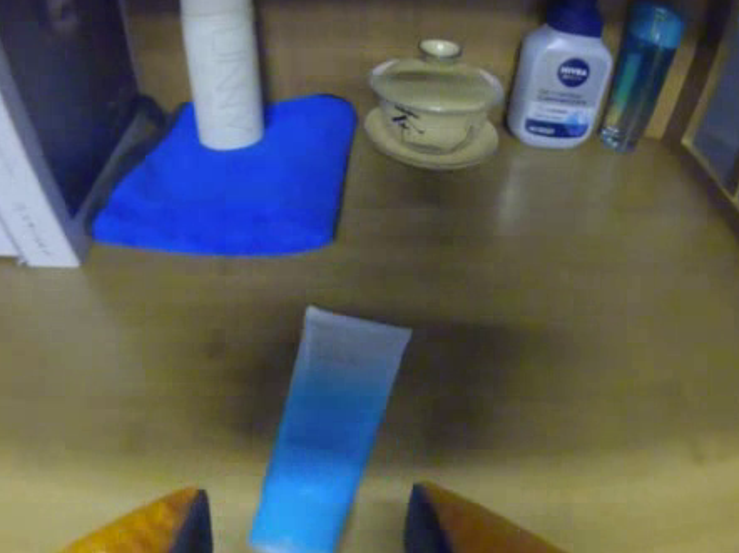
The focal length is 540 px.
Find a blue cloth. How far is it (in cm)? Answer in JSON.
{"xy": [206, 202], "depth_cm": 28.3}
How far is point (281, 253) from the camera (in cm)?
28.0
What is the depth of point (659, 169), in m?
0.34
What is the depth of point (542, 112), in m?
0.33
